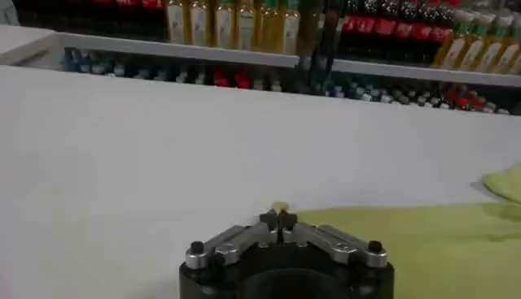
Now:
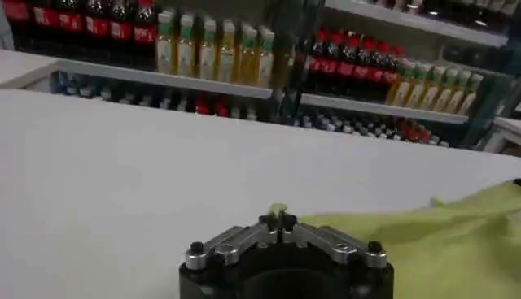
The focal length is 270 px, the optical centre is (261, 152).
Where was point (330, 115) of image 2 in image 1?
[365, 84]
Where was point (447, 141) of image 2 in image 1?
[505, 108]
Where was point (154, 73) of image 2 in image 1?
[165, 44]
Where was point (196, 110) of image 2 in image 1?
[215, 84]
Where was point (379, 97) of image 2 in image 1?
[426, 60]
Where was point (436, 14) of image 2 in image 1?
out of view
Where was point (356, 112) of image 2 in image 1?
[397, 78]
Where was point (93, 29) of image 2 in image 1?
out of view
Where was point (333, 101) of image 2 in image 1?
[370, 66]
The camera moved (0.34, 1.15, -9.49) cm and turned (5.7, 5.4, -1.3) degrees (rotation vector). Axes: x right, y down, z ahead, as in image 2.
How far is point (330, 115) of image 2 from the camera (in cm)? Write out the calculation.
Same point in image 1: (365, 84)
Lens distortion: small
Without the rotation = (365, 84) rotated by (-5.7, -5.4, 1.3) degrees = (336, 116)
Parallax in x = 336 - 330 = 6 px, too small to triangulate
Depth ≈ 132.3 cm
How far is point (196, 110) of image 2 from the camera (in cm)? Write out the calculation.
Same point in image 1: (215, 84)
Lens distortion: small
Without the rotation = (215, 84) rotated by (-5.7, -5.4, 1.3) degrees = (191, 110)
Parallax in x = 191 - 196 = -5 px, too small to triangulate
Depth ≈ 106.1 cm
